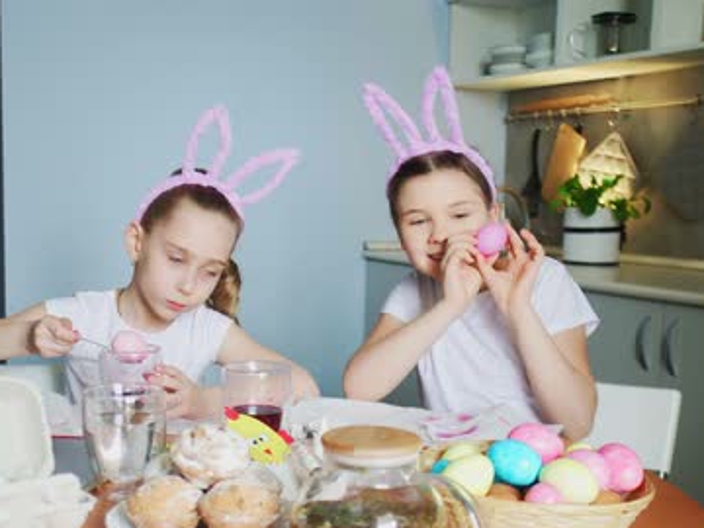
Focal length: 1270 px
### What's the range from the camera to the bunny ear headband at (220, 163)?
(a) 146.0 inches
(b) 68.8 inches
(b)

### Judge whether the girl holding pink egg at (153, 292) lies more than 140 inches away from the camera.
(a) Yes
(b) No
(b)

### Guess how far the plate of muffins at (206, 497) is from the lens.
(a) 72.3 inches
(b) 43.4 inches
(b)

### What's the range from the camera to the spot at (182, 196)?
(a) 51.8 inches
(b) 36.8 inches
(c) 102.4 inches
(d) 72.8 inches
(d)

### What's the depth to the glass teapot at (376, 523)?
(a) 18.5 inches
(b) 39.0 inches
(b)

### Could you estimate how far the wicker basket at (550, 527) is from the camera?
(a) 42.2 inches
(b) 22.4 inches
(a)

### Not the pixel distance, the real one: how far is the girl holding pink egg at (153, 292) from the bunny ear headband at (220, 163)?
(a) 28.2 inches
(b) 48.9 inches
(c) 9.4 inches
(d) 16.2 inches
(c)

